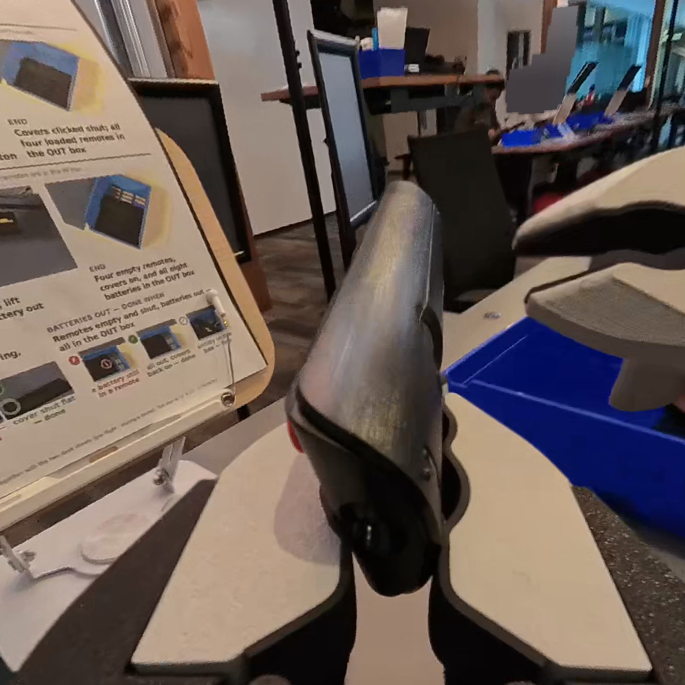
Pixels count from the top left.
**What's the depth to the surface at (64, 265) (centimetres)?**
roughly 37 cm

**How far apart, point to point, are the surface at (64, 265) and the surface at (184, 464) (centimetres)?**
roughly 28 cm

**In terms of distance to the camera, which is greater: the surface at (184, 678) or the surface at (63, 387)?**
the surface at (63, 387)

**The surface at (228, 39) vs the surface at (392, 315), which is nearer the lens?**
the surface at (392, 315)

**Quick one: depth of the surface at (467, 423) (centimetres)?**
roughly 11 cm

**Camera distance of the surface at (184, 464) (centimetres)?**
roughly 57 cm

